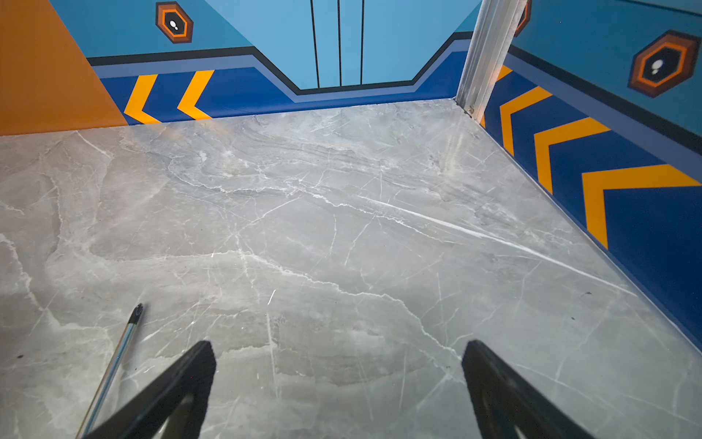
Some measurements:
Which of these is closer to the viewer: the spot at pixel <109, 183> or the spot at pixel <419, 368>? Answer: spot at pixel <419, 368>
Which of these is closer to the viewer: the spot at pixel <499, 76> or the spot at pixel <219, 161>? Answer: spot at pixel <219, 161>
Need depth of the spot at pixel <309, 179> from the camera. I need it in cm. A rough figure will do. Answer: 28
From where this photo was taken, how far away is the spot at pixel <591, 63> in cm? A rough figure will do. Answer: 26
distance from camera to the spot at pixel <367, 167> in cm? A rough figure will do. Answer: 29
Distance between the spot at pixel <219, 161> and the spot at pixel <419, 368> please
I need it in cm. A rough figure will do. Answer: 30
